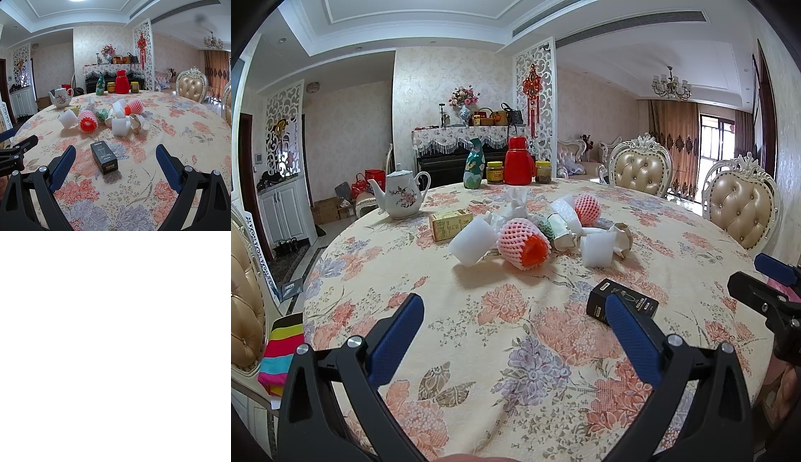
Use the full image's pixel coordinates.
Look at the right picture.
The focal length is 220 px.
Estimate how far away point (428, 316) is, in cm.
25.9
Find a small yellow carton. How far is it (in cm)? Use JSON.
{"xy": [449, 224], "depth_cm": 48.0}
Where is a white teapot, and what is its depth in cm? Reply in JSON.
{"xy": [398, 196], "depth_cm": 57.7}
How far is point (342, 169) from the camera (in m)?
2.778
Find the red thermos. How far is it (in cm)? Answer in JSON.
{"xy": [517, 162], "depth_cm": 100.4}
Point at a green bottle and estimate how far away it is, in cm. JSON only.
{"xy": [473, 168], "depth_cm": 95.1}
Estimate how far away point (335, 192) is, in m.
2.829
